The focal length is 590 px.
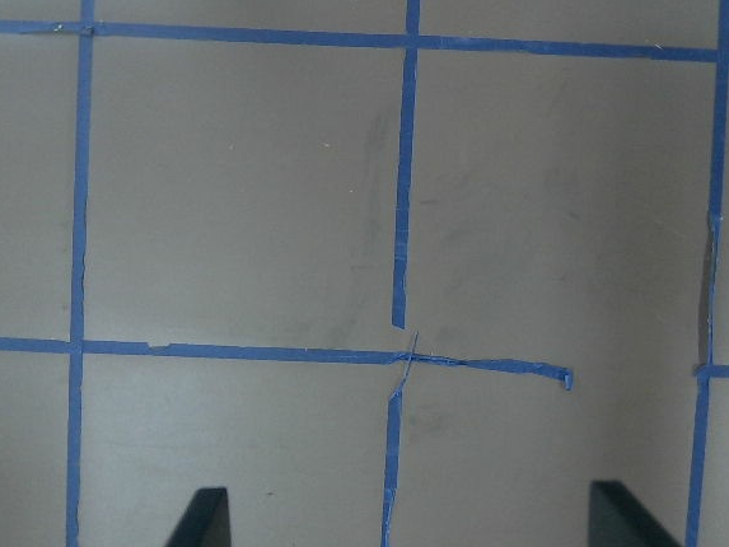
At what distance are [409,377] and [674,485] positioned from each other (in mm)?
223

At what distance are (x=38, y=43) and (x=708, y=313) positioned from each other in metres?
0.544

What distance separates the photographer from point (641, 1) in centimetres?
44.4

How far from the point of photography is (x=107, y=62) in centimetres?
44.1

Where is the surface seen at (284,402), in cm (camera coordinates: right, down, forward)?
(-6.1, 9.9, 44.9)

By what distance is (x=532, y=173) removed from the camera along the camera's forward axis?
1.466ft

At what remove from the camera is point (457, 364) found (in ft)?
1.476

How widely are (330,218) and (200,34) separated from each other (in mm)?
166

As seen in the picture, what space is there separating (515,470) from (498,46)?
32.1cm

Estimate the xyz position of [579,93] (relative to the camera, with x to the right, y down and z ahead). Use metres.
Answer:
(0.161, -0.135, 0.446)

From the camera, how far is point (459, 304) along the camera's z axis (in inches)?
17.68

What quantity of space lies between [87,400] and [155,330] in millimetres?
76

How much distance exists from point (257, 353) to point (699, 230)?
1.141ft

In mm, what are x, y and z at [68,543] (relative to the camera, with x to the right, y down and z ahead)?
(-229, 209, 449)

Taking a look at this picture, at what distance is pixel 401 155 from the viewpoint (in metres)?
0.445

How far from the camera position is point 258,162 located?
0.444m

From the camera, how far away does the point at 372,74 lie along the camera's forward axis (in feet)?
1.455

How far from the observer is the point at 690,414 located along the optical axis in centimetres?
45.3
